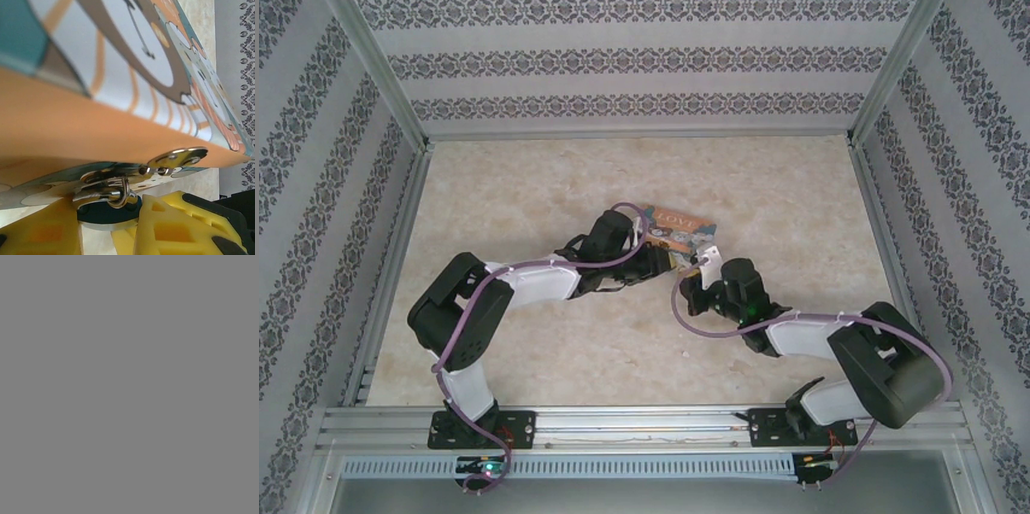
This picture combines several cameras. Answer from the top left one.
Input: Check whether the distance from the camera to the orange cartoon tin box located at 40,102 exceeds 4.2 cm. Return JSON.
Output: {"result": false}
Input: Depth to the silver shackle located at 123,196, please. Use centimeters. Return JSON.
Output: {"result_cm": 7.3}
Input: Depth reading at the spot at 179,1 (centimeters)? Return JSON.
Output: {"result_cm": 34.6}
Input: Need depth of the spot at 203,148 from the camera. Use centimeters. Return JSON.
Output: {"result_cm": 6.9}
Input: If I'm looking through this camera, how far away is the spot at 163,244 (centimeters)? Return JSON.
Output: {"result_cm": 6.2}
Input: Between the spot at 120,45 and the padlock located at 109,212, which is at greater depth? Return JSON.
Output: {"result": "padlock located at 109,212"}
